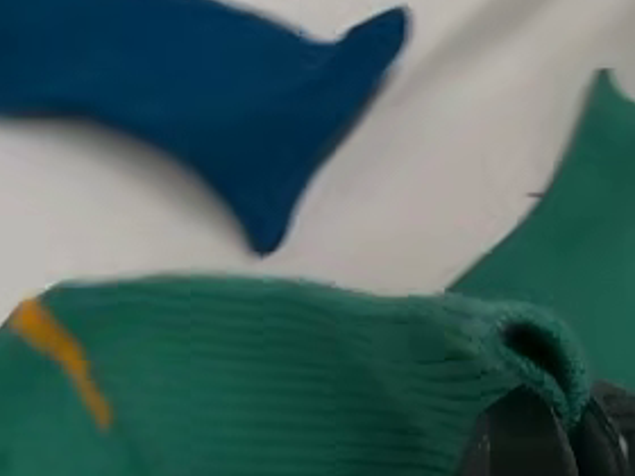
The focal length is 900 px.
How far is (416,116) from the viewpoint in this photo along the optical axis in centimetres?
31.3

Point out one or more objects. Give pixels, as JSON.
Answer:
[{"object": "green sock", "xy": [234, 463]}]

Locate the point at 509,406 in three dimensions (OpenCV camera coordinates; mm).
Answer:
(17, 15, 78)

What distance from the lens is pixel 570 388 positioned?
8.0 cm

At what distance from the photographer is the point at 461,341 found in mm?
91

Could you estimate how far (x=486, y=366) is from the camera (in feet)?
0.287

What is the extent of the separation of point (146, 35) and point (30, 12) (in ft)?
0.123

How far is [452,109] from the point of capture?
0.317 metres

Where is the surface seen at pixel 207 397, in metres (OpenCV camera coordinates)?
(-0.021, 0.031, 0.177)

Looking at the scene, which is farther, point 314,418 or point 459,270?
point 459,270

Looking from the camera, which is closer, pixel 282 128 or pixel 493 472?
pixel 493 472

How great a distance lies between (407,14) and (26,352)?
0.186 m

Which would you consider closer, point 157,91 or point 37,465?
point 37,465

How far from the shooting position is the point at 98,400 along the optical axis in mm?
205

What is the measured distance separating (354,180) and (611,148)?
0.294 ft

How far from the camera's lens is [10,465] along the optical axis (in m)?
0.212

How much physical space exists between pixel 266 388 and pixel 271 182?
12.5 cm

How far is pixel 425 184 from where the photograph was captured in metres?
0.294
